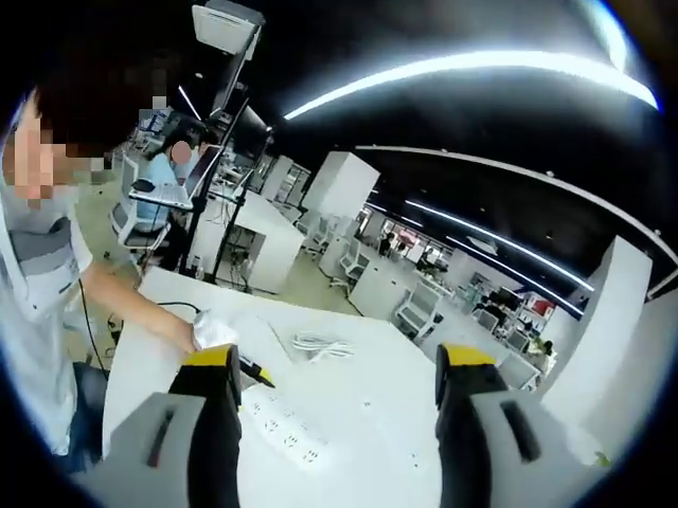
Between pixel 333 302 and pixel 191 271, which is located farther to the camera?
pixel 333 302

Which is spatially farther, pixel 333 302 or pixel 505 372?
pixel 333 302

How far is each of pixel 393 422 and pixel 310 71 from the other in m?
3.677

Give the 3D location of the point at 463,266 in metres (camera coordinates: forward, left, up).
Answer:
(4.596, -2.892, -0.357)

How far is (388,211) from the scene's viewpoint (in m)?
5.625

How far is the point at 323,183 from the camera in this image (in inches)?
200.35

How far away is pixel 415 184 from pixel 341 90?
2.982 meters

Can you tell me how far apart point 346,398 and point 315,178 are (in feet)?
17.798

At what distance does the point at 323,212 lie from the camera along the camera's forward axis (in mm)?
4952

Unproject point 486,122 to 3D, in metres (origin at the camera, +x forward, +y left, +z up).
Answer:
(1.723, -1.608, 1.399)

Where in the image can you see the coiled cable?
(323, 344)

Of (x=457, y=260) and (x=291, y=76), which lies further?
(x=457, y=260)

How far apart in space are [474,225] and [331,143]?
3.907 m

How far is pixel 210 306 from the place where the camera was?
56.5 centimetres

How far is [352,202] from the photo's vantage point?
517.1 cm

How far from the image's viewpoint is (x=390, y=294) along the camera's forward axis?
2.832 m

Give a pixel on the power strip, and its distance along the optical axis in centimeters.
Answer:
(286, 437), 28.4 centimeters

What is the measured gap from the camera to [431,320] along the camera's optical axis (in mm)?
2281

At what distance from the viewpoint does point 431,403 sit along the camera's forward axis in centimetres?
59.2
